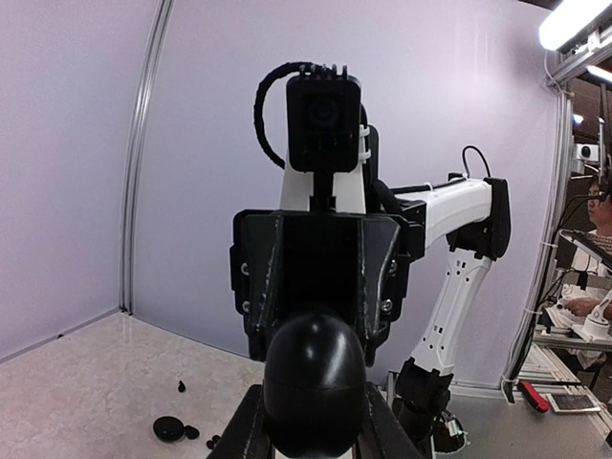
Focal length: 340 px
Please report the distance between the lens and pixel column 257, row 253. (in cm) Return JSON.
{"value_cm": 14.6}
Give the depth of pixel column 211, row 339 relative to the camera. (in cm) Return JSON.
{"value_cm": 82.6}
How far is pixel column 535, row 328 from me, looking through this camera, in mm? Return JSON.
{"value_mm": 607}
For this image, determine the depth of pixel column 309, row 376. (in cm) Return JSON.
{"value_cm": 6.5}
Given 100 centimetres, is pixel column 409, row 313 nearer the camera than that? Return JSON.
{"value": true}
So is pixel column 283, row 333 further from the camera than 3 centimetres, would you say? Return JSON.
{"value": true}
